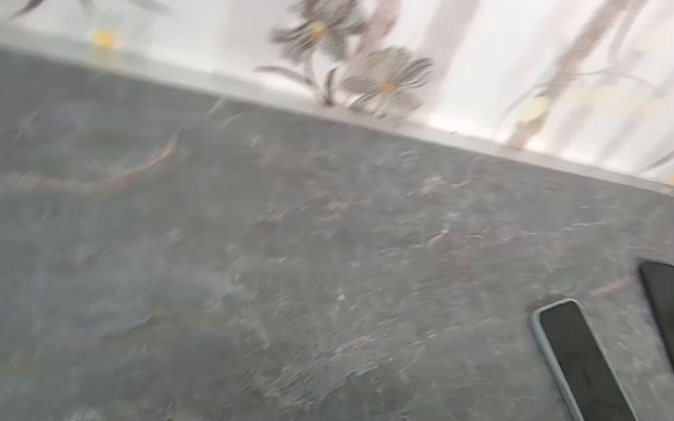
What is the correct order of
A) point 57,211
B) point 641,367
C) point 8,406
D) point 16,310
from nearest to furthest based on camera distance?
point 8,406 → point 16,310 → point 57,211 → point 641,367

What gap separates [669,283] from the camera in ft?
2.05

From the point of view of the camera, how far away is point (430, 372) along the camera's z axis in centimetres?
46.6

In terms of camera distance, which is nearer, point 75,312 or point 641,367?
point 75,312

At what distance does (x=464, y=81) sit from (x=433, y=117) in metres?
0.06

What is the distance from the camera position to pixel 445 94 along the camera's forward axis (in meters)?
0.62

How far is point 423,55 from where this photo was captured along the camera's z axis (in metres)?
0.57

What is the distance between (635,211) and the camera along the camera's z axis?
694 mm

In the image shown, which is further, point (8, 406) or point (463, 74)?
point (463, 74)

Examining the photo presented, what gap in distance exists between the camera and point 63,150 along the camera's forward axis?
0.46 metres

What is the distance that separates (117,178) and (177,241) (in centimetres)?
7.0

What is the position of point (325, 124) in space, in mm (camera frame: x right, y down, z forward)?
(-7, -89, 570)

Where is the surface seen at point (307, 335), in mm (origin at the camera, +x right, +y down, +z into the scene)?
(-19, 95, 448)

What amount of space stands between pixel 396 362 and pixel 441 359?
0.153 ft

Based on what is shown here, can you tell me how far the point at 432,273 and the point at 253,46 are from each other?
0.951 ft

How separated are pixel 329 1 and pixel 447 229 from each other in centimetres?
25.5

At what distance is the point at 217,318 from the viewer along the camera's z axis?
0.43 metres

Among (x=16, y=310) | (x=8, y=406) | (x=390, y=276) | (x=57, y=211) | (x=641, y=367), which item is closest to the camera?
(x=8, y=406)

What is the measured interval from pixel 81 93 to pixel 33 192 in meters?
0.10

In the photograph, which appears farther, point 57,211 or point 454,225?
point 454,225

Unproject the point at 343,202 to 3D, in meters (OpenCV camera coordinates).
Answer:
(0.011, -0.009, 0.527)

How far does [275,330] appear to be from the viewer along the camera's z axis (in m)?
0.44

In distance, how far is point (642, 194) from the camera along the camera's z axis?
0.72 m
